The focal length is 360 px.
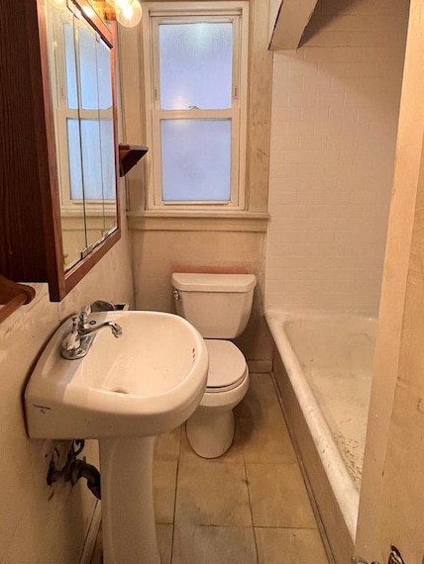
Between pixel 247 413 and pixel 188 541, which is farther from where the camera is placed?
pixel 247 413

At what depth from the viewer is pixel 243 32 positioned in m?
1.78

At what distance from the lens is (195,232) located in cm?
208

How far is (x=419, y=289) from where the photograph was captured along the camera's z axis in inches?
18.3

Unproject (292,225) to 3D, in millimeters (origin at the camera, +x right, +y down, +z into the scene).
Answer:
(459, -343, 2071)

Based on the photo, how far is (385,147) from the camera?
1952 millimetres

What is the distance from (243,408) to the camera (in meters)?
2.15

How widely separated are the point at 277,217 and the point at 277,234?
10cm

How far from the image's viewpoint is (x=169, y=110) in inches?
74.7

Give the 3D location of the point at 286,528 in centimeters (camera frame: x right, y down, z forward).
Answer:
(29, 96, 157)

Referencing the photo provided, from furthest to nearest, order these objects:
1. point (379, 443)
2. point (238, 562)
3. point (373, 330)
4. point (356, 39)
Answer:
point (373, 330), point (356, 39), point (238, 562), point (379, 443)

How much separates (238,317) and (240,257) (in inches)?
13.8

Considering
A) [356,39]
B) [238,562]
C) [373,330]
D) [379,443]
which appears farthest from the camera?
[373,330]

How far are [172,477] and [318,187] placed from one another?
1646 millimetres

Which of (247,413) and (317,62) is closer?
(317,62)

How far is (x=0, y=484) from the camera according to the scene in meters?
0.77

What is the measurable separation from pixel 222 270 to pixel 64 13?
5.10 feet

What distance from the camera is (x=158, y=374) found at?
1.20 metres

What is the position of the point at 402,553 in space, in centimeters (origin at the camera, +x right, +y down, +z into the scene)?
(25, 35, 54)

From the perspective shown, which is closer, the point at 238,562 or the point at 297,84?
the point at 238,562

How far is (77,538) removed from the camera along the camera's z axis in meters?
1.29

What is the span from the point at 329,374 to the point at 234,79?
1686 millimetres

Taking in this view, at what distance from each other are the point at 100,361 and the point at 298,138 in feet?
5.07
